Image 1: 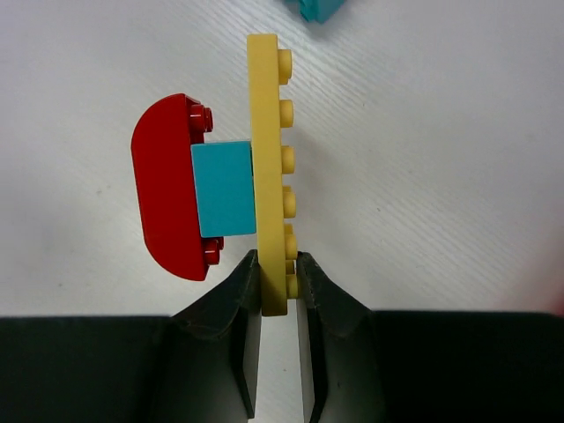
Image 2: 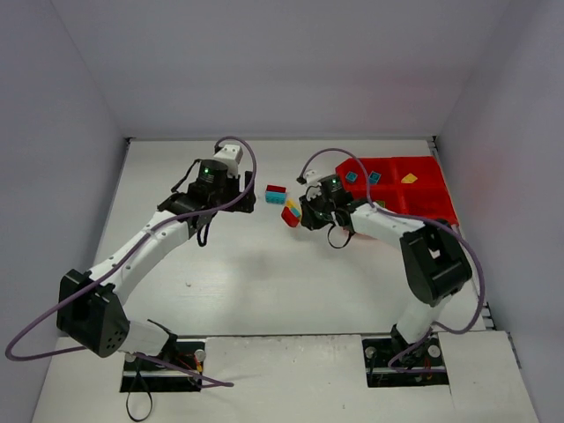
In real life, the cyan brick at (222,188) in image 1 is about three centimetres long.
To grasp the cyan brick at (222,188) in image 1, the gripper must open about two centimetres.
